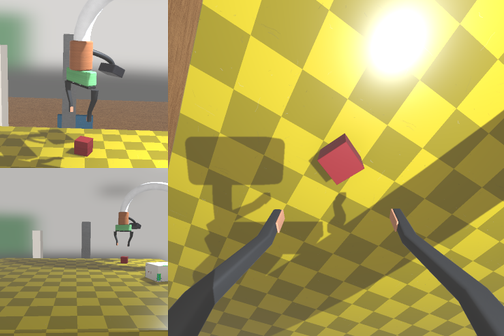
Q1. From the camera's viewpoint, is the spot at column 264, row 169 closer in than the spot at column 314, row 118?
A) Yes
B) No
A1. B

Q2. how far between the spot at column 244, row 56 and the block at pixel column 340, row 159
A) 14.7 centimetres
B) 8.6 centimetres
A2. A

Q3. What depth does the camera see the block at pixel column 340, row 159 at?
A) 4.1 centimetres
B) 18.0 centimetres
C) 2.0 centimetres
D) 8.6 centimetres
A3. B

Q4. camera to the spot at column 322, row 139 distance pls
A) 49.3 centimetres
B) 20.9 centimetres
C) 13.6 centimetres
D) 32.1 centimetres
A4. B

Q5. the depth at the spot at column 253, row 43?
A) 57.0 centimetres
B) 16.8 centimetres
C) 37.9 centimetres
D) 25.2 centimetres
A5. B

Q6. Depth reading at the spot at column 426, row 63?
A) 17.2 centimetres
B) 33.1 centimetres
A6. A

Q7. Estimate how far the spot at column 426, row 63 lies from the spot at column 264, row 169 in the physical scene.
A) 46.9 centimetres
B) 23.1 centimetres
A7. B

